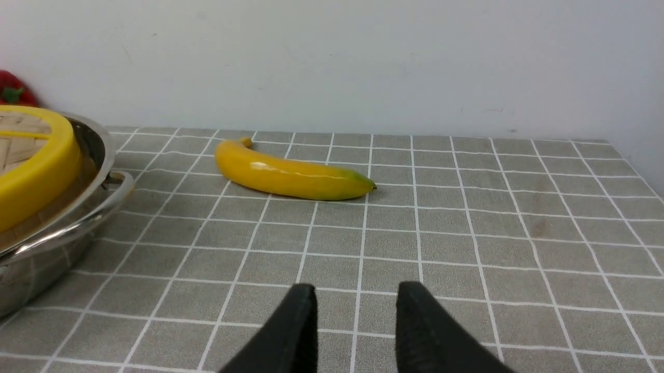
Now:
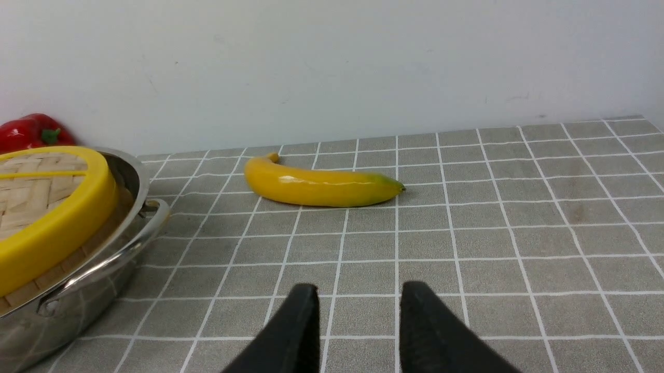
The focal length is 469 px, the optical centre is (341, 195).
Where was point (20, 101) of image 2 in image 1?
out of view
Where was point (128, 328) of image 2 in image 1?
[79, 302]
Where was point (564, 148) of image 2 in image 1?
[532, 164]
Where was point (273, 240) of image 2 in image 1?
[239, 226]
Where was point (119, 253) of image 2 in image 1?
[78, 223]
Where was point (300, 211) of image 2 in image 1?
[268, 199]
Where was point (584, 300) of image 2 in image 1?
[539, 312]
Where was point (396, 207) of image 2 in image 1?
[365, 205]
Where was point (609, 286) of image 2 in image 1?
[563, 301]
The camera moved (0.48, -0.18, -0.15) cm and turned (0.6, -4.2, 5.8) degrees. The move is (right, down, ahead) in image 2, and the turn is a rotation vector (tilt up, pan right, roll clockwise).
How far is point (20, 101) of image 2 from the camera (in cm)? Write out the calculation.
Same point in image 1: out of view, so can't triangulate
Depth by eye ≈ 58.4 cm
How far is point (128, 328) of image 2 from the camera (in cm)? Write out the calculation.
Same point in image 1: (79, 302)
Lens distortion: small
Corrected for the turn = (79, 302) rotated by (-0.6, 4.2, -5.8) degrees = (134, 327)
Parallax in x = 134 − 128 = 6 px, too small to triangulate
Depth by eye ≈ 34.3 cm
